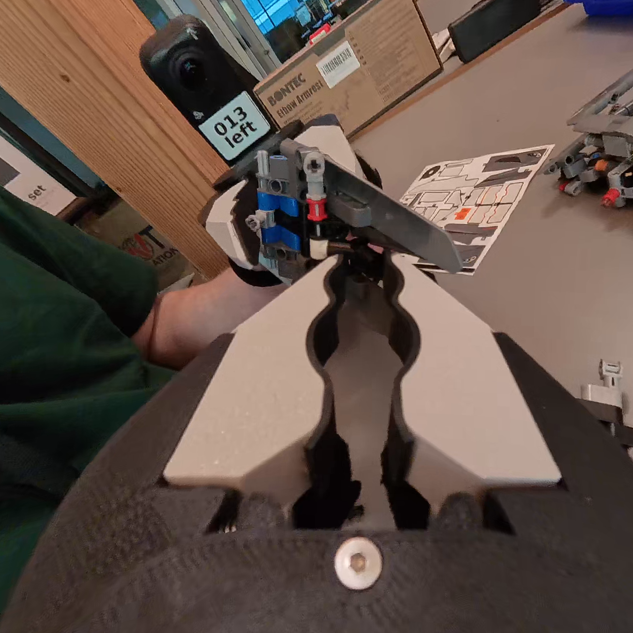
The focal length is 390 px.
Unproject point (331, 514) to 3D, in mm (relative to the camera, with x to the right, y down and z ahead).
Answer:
(11, 107, 222)

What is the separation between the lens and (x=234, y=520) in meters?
0.066

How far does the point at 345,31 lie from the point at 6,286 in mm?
560

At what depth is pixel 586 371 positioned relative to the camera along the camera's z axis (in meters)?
0.182

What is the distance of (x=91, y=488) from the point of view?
68mm

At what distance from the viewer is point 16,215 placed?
0.357m

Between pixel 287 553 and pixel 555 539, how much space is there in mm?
38

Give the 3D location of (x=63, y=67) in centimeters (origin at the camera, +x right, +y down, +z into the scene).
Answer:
(-33.8, -34.5, 56.0)

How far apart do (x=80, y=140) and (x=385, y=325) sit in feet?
2.204

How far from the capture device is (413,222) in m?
0.130

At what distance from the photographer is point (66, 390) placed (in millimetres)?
307

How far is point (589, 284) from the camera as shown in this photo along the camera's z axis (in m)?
0.210

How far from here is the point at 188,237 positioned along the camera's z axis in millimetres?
731

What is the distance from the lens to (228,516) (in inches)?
2.55

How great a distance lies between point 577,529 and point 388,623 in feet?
0.102

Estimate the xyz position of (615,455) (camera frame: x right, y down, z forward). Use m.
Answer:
(0.052, 0.024, 0.062)
